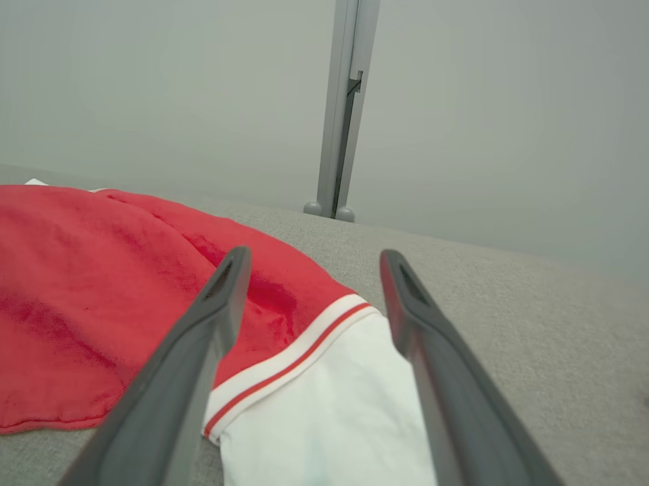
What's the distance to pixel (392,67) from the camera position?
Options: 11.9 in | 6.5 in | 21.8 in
21.8 in
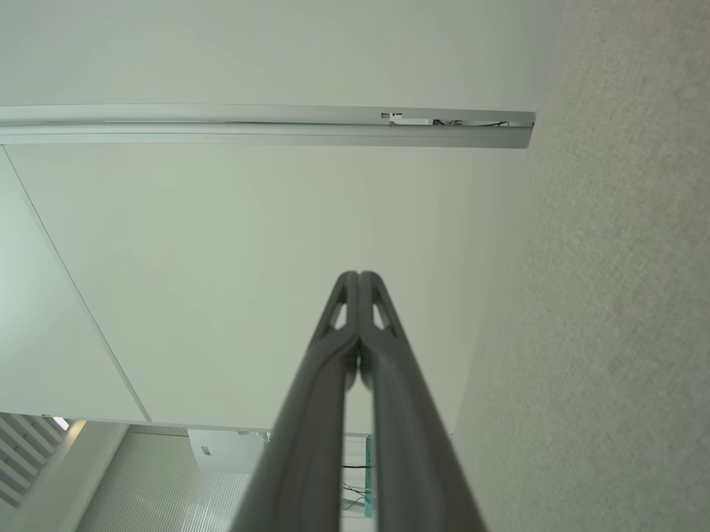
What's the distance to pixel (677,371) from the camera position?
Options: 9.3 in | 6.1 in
6.1 in
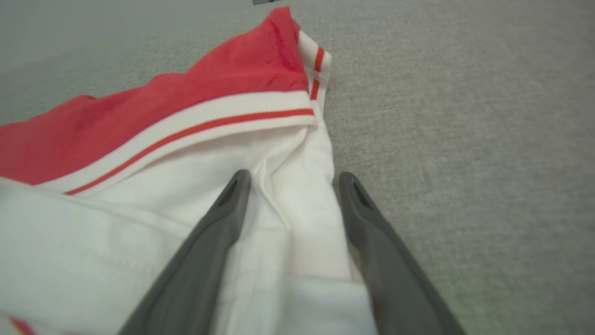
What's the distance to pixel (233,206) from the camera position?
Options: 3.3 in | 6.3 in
3.3 in
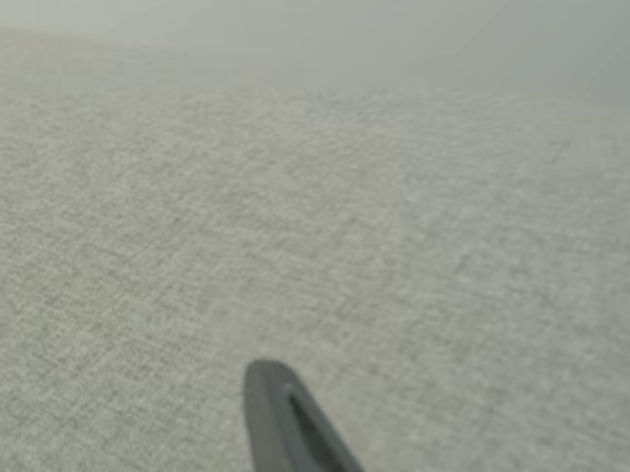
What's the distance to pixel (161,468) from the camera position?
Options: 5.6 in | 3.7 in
5.6 in
